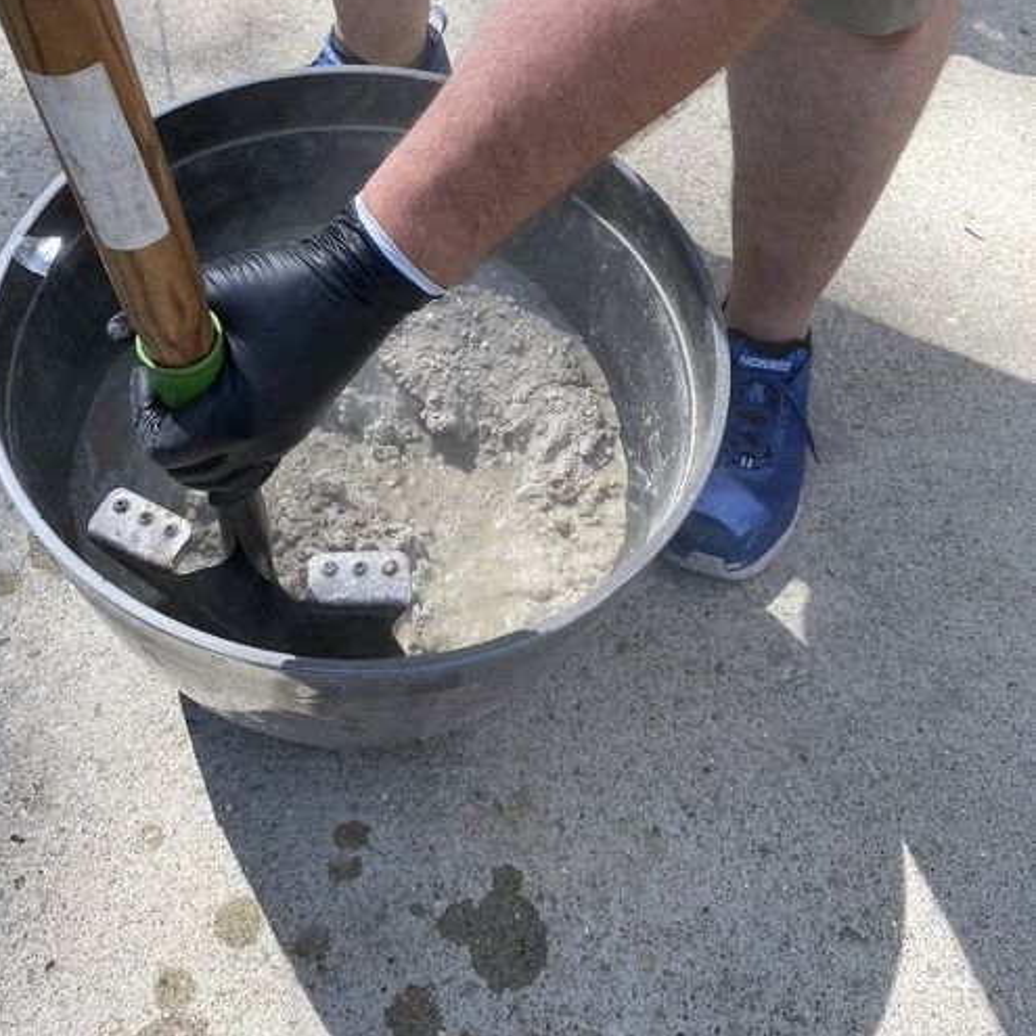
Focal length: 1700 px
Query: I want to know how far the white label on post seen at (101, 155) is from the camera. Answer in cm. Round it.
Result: 85
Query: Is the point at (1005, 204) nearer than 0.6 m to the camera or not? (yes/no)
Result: no
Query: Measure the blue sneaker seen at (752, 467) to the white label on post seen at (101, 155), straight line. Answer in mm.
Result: 634
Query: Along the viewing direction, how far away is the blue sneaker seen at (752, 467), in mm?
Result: 1281
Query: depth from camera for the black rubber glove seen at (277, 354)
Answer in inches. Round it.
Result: 38
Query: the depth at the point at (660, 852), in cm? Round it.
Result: 115
